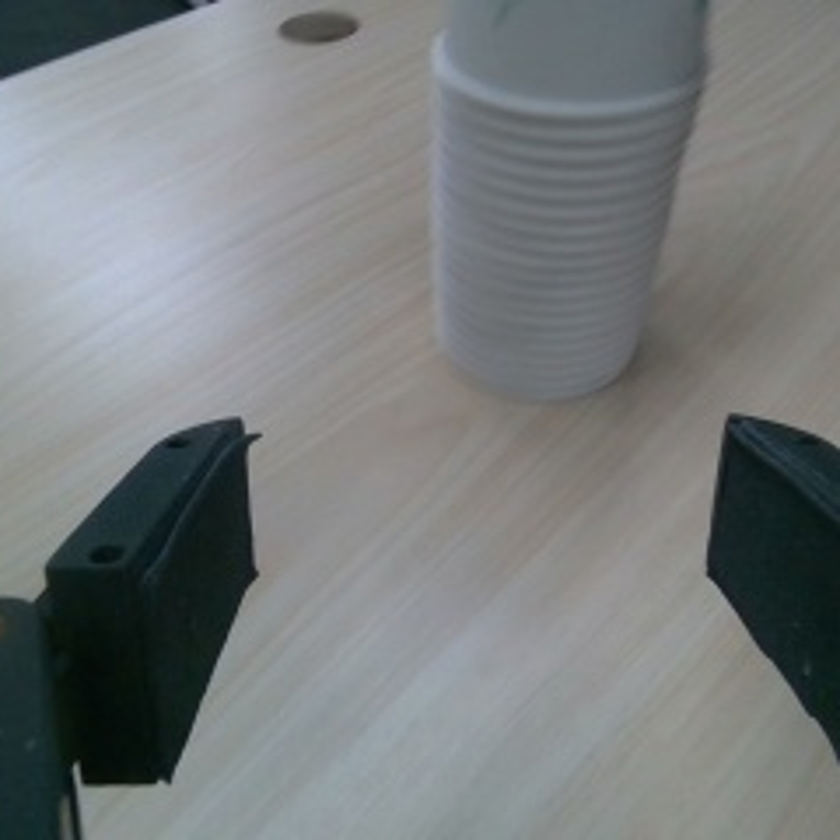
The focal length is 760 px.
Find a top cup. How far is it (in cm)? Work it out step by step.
Location: (575, 50)
Edge pixels: (446, 50), (705, 50)
Size in pixels = 705 - 446 = 259 px
Real size ~ 6.3 cm
Depth = focal length * real size / size in pixels = 760 * 6.3 / 259 = 18.5 cm
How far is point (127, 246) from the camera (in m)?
0.32
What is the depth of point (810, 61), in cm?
41.9
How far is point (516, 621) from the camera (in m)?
0.20
